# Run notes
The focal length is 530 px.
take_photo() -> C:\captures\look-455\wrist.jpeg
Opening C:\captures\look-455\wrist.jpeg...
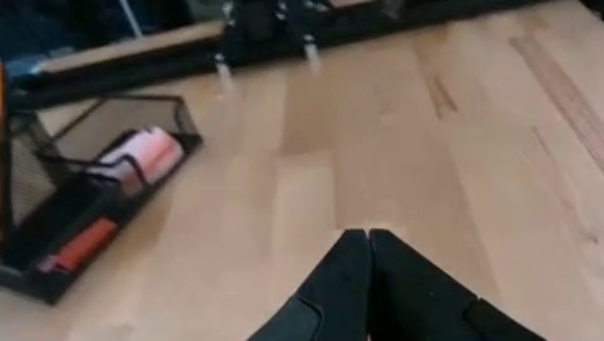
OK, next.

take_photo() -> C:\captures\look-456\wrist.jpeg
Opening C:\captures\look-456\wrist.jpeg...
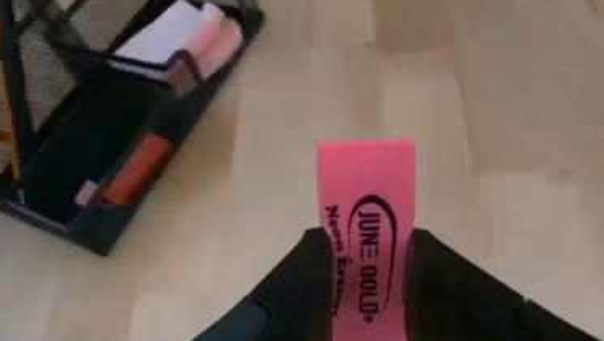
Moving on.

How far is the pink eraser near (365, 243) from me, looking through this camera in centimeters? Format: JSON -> {"answer_cm": 9.6}
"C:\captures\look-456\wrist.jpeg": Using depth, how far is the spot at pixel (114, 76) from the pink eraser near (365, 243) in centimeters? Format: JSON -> {"answer_cm": 28.1}
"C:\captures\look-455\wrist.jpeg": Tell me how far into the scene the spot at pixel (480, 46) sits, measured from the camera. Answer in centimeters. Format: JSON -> {"answer_cm": 54.3}
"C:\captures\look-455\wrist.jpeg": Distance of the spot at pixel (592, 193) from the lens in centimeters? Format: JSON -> {"answer_cm": 34.9}
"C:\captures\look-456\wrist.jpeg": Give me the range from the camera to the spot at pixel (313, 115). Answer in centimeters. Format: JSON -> {"answer_cm": 33.2}
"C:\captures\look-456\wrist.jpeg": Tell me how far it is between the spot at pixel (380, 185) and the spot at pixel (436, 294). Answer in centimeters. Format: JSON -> {"answer_cm": 2.3}
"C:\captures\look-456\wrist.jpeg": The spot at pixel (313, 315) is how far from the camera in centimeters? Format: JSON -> {"answer_cm": 7.0}
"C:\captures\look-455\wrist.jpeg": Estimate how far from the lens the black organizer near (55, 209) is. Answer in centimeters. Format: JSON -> {"answer_cm": 44.1}
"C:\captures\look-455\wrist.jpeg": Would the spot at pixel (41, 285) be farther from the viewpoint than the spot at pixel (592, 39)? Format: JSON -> {"answer": false}
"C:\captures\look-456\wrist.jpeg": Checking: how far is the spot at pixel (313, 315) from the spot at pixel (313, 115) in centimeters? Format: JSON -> {"answer_cm": 26.8}
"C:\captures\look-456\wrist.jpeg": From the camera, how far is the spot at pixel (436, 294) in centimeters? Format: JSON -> {"answer_cm": 7.9}
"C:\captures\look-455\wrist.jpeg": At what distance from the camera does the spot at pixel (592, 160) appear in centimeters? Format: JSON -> {"answer_cm": 37.3}
